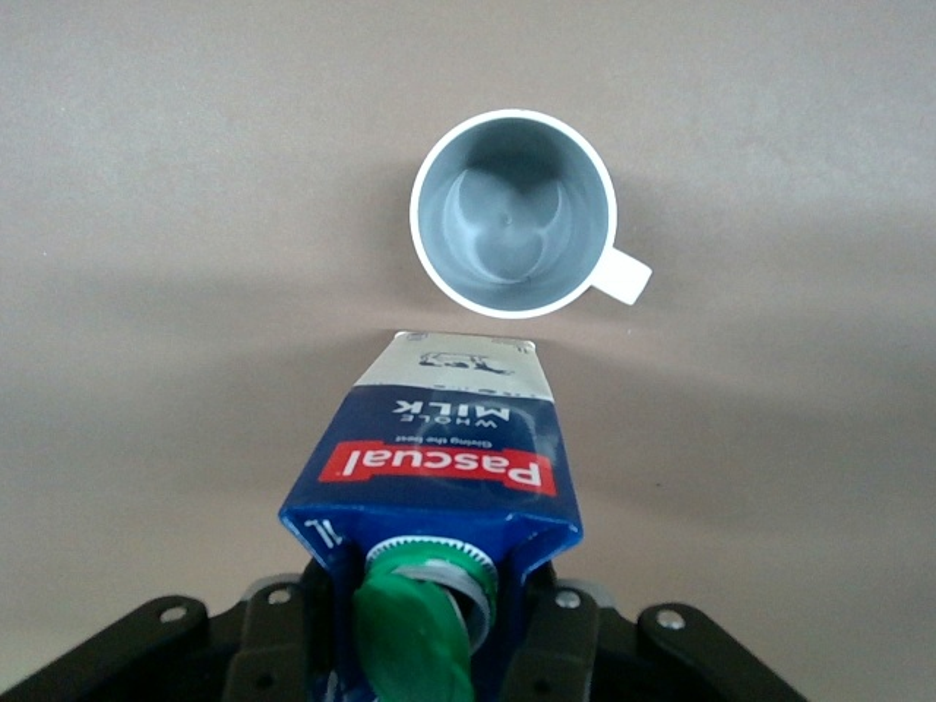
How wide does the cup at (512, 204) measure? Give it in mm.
81 millimetres.
